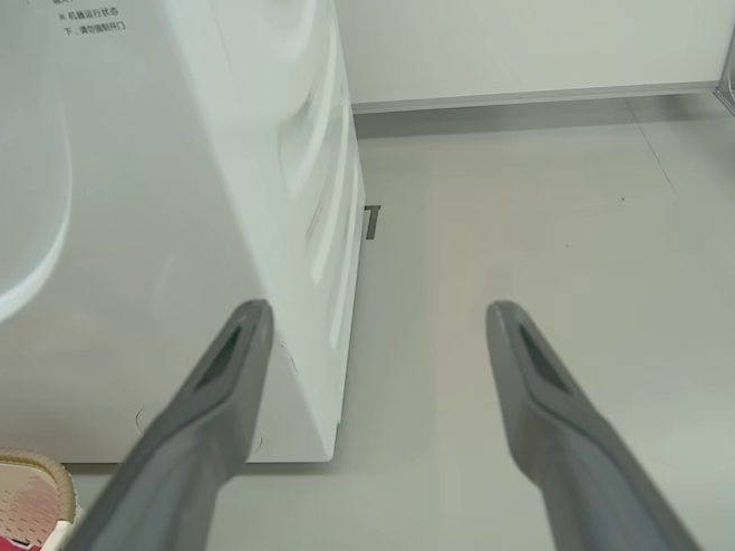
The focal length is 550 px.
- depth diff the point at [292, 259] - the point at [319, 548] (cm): -6.1
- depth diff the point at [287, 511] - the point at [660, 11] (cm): -29.4
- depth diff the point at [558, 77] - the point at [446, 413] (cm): 30.1
